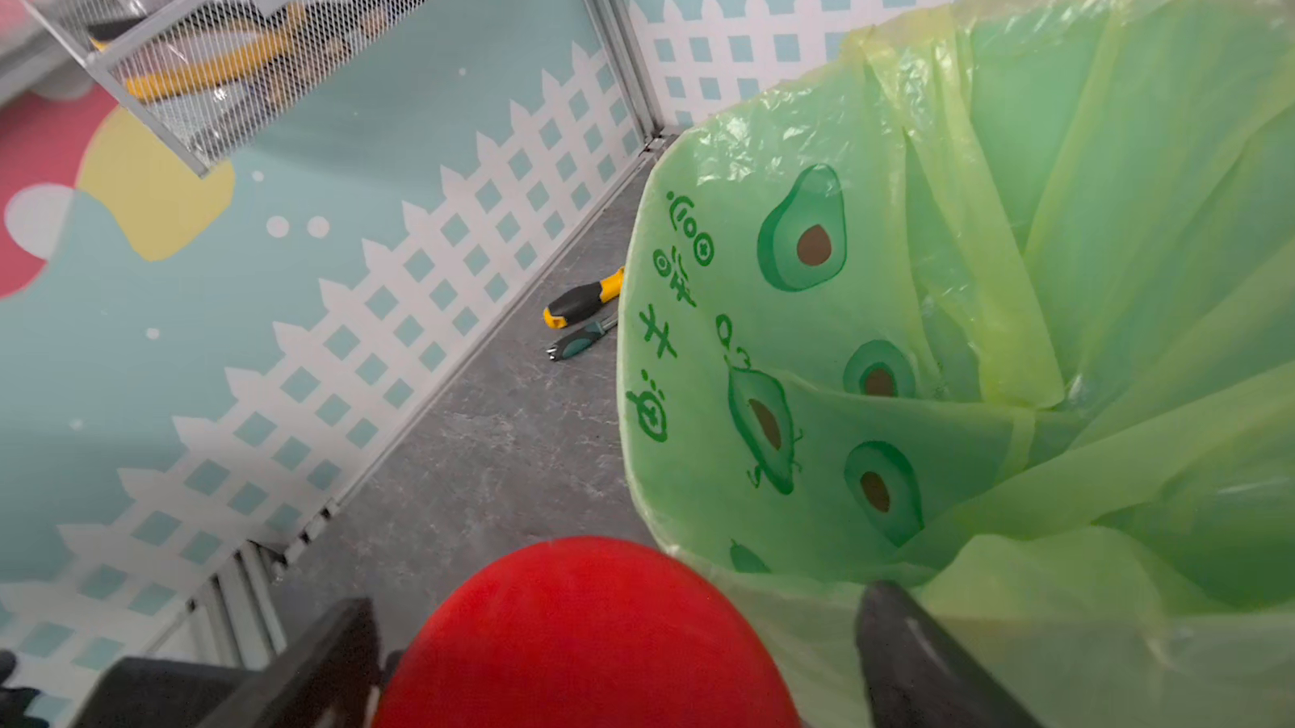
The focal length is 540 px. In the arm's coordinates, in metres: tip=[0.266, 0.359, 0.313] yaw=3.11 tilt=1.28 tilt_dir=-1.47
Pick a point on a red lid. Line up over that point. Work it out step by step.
Red lid: at (580, 703)
Where the gripper would land: (608, 641)
Offset right in the image ~ -0.001 m
Offset up in the image ~ -0.010 m
Image right, in the arm's axes = (cos(yaw), sin(yaw)) = (cos(3.11), sin(3.11)) = (-1.000, 0.032)
Image up, in the arm's axes = (-sin(yaw), cos(yaw)) = (-0.032, -1.000)
Move = offset right * image right + offset up * image up = -0.001 * (-1.000, 0.032) + (-0.010) * (-0.032, -1.000) = (0.001, 0.010) m
Target = tip + move = (0.266, 0.359) + (0.001, 0.010) = (0.267, 0.369) m
Length of the move = sqrt(0.001**2 + 0.010**2) = 0.010 m
Already lined up (within 0.02 m)? 0.010 < 0.02, so yes
